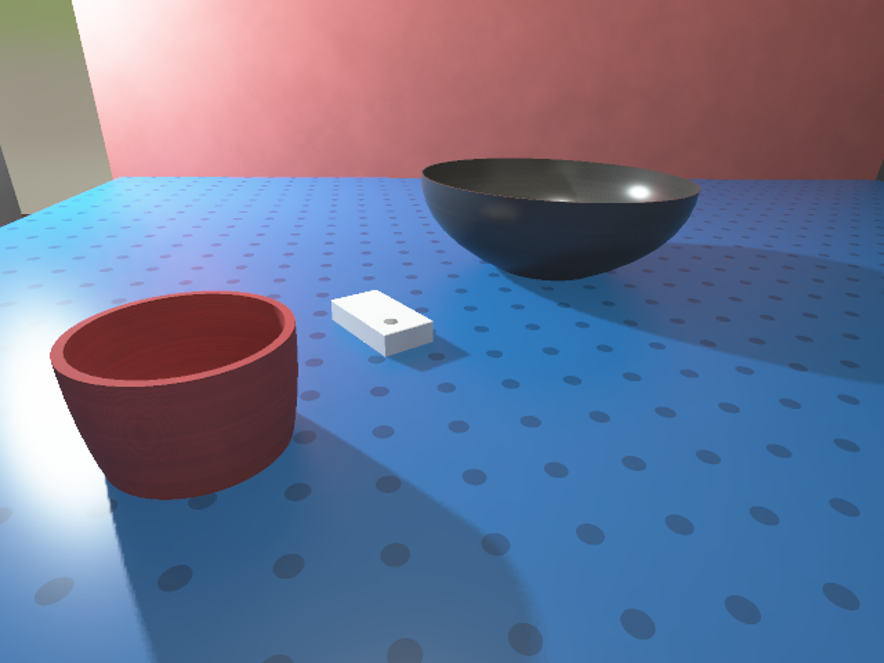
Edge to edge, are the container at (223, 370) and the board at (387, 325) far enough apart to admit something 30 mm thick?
yes
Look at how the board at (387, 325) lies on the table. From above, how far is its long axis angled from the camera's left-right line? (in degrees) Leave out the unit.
52
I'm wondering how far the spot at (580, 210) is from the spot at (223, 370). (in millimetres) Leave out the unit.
238
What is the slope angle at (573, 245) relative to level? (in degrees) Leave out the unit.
60
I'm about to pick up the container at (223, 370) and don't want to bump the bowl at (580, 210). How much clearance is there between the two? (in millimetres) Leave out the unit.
168
